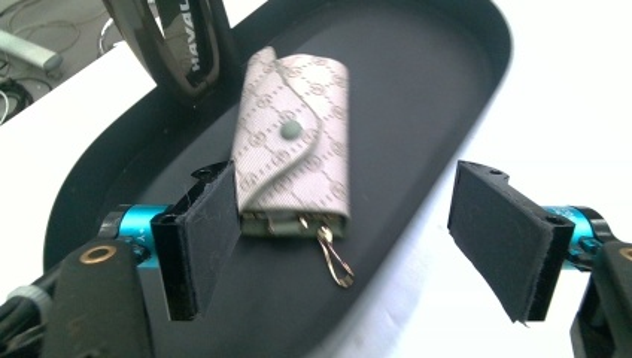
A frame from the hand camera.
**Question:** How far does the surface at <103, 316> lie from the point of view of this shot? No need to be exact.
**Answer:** Along the camera's viewing axis, the surface at <103, 316> is 50 mm out.

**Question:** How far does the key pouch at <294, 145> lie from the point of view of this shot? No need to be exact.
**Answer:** Along the camera's viewing axis, the key pouch at <294, 145> is 156 mm out.

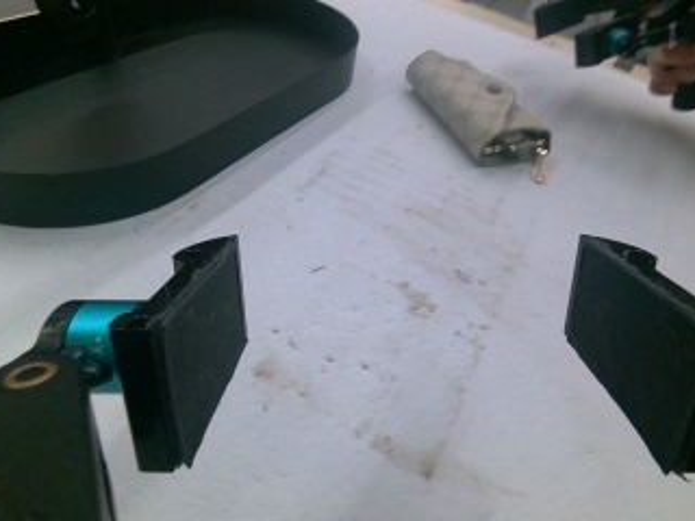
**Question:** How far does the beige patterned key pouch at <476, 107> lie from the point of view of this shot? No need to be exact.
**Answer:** Along the camera's viewing axis, the beige patterned key pouch at <476, 107> is 305 mm out.

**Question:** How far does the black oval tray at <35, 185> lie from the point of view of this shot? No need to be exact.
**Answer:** Along the camera's viewing axis, the black oval tray at <35, 185> is 198 mm out.

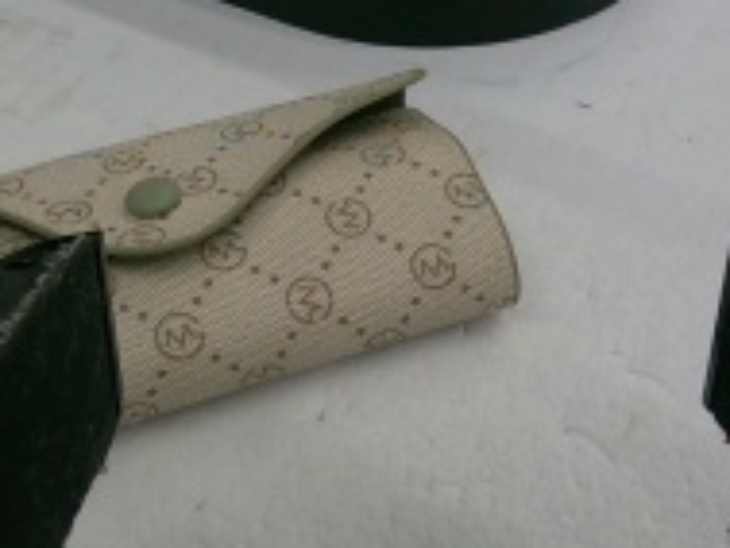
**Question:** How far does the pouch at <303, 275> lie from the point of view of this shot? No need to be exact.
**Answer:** Along the camera's viewing axis, the pouch at <303, 275> is 153 mm out.

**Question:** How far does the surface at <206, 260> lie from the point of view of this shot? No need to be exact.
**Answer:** Along the camera's viewing axis, the surface at <206, 260> is 151 mm out.

